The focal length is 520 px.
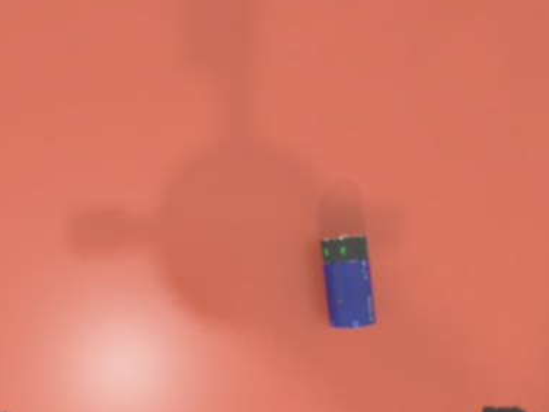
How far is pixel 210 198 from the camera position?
30.0cm

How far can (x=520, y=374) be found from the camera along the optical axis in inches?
13.17

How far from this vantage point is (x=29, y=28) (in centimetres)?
28.6

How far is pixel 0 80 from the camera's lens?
0.919 feet

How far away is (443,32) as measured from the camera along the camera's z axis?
34.0 centimetres

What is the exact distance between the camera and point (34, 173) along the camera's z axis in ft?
0.918

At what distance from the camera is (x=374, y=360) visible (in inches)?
12.38

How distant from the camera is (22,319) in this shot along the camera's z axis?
0.891 ft
